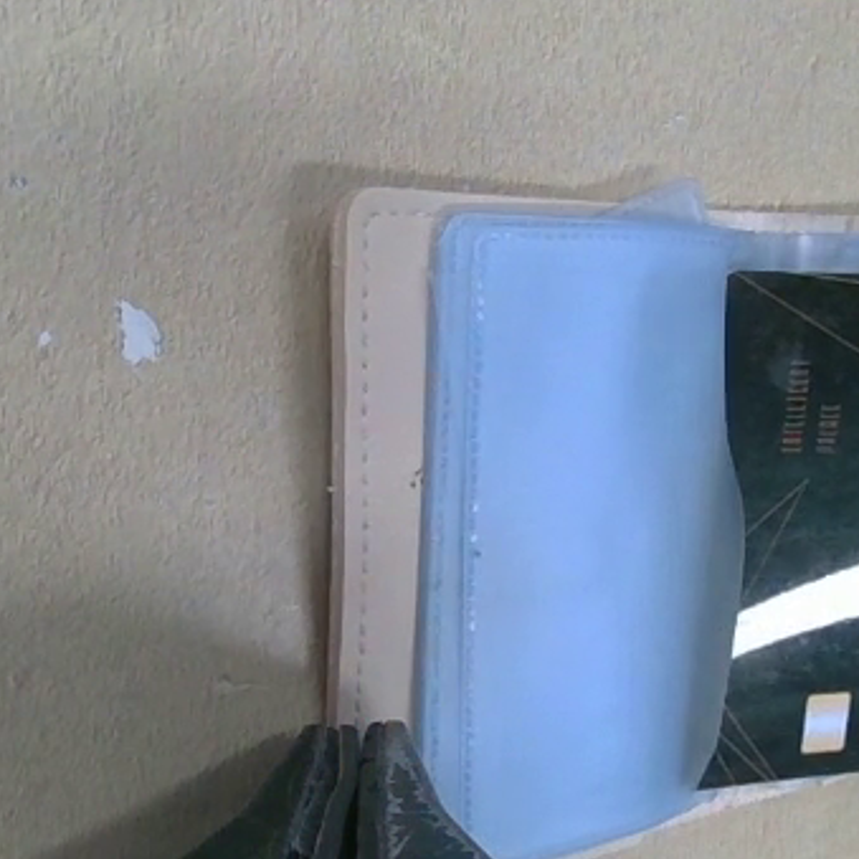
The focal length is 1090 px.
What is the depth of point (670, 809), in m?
0.180
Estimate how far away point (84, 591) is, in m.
0.131
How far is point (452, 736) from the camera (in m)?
0.156
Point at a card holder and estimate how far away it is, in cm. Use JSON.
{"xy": [584, 510], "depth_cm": 15.8}
